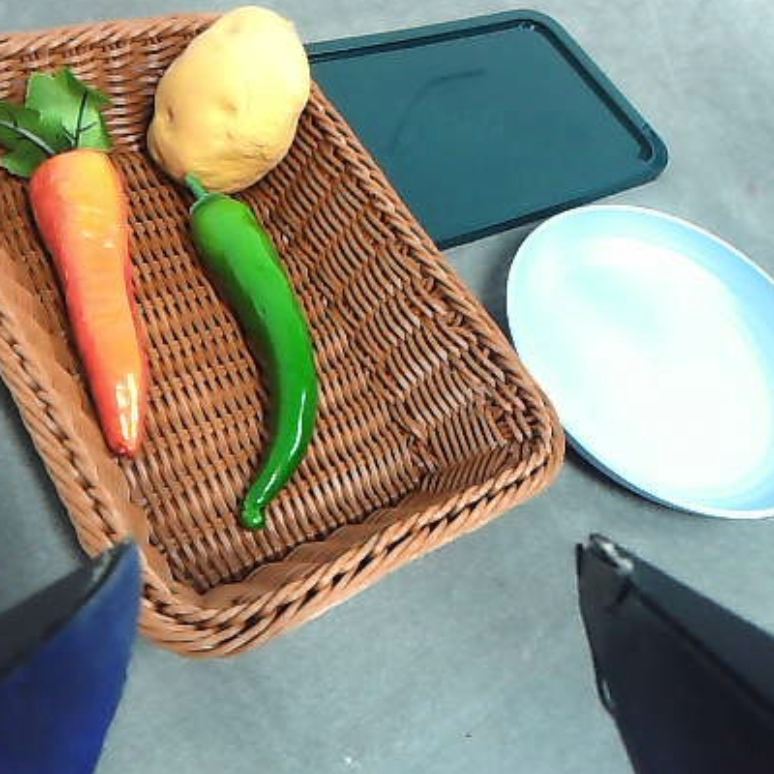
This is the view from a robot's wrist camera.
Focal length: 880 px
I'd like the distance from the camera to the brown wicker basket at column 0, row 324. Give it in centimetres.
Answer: About 32.2 centimetres.
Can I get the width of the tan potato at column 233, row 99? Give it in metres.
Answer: About 0.064 metres.
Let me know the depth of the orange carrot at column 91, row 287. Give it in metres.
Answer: About 0.365 metres.
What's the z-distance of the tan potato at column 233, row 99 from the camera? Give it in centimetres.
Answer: About 39.9 centimetres.
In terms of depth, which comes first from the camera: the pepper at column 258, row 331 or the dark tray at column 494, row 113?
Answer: The pepper.
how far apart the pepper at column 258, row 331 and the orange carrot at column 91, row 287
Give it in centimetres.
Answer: About 7.2 centimetres.
